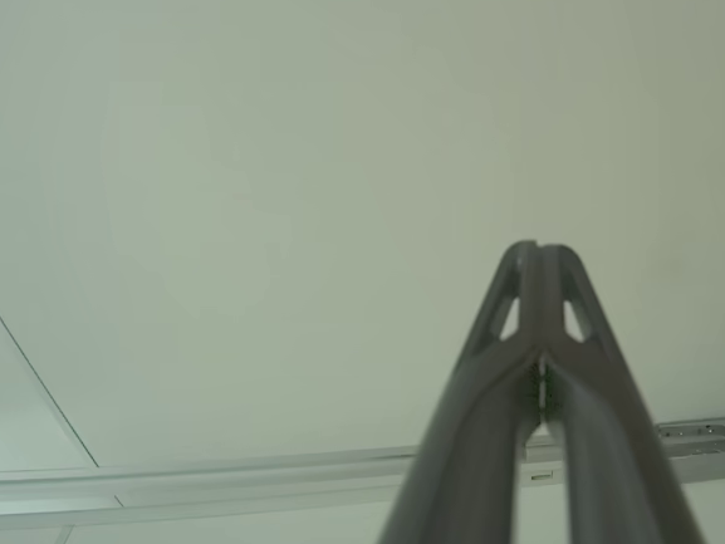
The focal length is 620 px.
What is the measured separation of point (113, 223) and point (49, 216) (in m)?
0.084

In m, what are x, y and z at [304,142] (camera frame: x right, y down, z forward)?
(-0.072, -0.165, 0.815)

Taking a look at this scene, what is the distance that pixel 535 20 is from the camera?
67.2cm

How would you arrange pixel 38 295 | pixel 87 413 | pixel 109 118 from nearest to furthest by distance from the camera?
pixel 109 118, pixel 38 295, pixel 87 413

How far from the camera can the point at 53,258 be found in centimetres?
98.7

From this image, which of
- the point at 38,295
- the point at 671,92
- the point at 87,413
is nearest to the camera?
the point at 671,92

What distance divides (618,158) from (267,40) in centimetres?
46.1

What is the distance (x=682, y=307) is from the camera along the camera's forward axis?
0.891 m

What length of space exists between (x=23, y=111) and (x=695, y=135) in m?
0.841

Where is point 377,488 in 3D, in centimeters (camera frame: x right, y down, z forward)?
(3.0, 35.7, 108.2)

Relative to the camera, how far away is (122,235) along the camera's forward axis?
944 millimetres

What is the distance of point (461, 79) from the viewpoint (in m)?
0.730

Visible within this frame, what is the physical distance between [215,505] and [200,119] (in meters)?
0.667

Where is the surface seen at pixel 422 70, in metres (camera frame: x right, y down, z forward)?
(0.070, -0.242, 0.732)

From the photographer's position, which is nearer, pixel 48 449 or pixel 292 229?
pixel 292 229

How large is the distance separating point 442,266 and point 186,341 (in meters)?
0.419

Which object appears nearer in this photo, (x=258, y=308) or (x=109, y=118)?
(x=109, y=118)

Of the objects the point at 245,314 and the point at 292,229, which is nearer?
the point at 292,229

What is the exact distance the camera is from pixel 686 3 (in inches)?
24.61

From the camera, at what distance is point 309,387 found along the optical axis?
42.84 inches

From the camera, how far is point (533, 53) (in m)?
0.694

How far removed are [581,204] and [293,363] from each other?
1.732 ft

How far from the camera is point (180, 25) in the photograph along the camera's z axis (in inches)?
29.49
